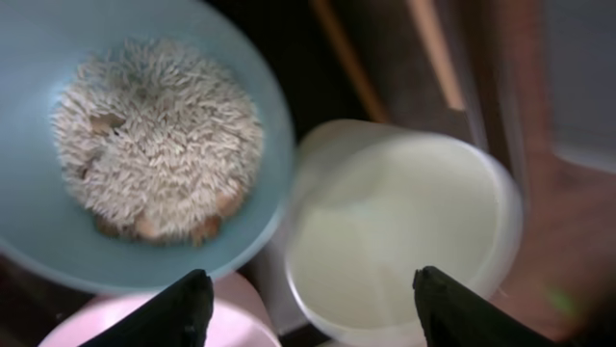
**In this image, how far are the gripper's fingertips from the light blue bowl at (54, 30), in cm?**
about 13.9 cm

